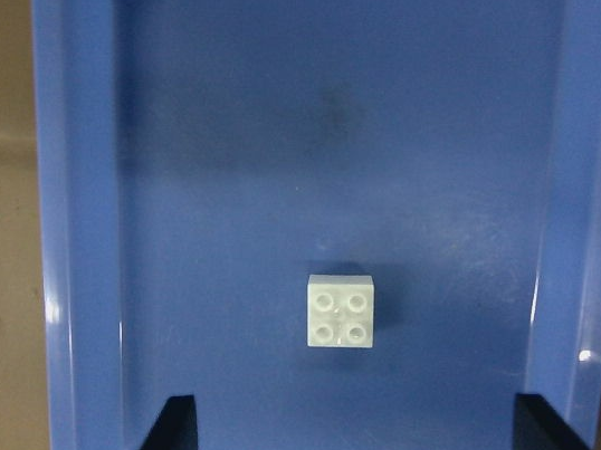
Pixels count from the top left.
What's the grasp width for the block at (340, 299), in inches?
The block at (340, 299) is approximately 1.3 in in width.
